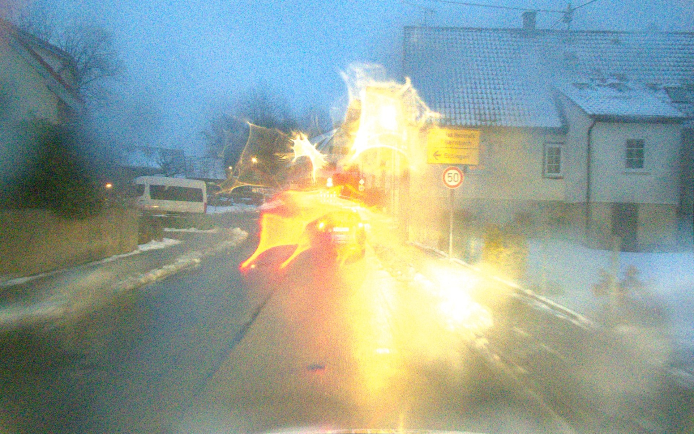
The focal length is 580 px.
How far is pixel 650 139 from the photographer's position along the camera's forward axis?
21179 mm

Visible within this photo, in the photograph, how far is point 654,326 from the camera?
7163 mm

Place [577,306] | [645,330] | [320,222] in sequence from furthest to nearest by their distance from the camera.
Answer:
1. [320,222]
2. [577,306]
3. [645,330]

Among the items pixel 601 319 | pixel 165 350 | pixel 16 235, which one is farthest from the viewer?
pixel 16 235

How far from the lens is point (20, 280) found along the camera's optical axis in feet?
34.8

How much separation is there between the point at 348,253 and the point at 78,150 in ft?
29.4

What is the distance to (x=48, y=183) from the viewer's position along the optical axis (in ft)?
38.6

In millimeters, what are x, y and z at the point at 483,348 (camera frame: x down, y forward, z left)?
(1507, 6825, -1528)

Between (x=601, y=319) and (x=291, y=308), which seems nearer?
(x=601, y=319)

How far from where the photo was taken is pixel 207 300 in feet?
32.1

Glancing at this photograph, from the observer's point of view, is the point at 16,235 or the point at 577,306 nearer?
the point at 577,306

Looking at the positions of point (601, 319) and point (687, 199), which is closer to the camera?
point (601, 319)

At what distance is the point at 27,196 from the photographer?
1168 cm

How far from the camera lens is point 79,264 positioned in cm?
1328

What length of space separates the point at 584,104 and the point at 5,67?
19.5 meters

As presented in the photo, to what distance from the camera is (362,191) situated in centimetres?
6174

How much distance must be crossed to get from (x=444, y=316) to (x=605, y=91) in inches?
760

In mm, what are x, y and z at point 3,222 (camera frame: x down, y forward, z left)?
(157, 10050, 6006)

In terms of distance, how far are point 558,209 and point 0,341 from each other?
21.5 metres

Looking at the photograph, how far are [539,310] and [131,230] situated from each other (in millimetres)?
11880

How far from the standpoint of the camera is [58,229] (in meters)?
12.1

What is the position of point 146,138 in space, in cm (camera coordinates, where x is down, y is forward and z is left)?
(-206, 1686, 595)

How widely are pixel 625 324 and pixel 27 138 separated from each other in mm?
11166
